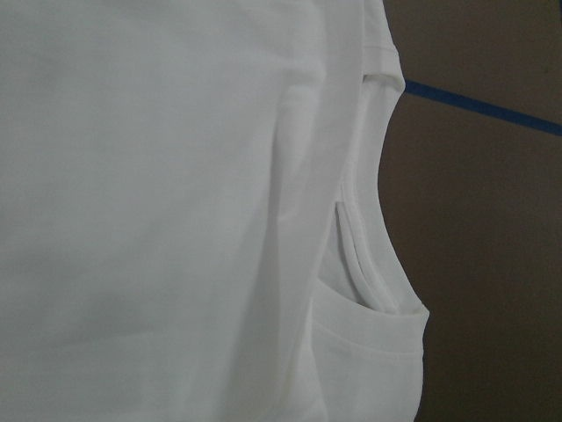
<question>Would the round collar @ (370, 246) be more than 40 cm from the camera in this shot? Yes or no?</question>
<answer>no</answer>
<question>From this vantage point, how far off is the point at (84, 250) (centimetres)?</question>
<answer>about 17.4 cm</answer>
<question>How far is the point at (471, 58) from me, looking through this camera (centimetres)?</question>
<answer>about 30.7 cm</answer>
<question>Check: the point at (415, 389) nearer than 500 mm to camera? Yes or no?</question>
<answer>yes</answer>
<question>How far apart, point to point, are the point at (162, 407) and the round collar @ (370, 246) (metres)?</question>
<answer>about 0.136 m</answer>
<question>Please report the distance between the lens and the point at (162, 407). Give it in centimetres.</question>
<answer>about 17.7 cm</answer>
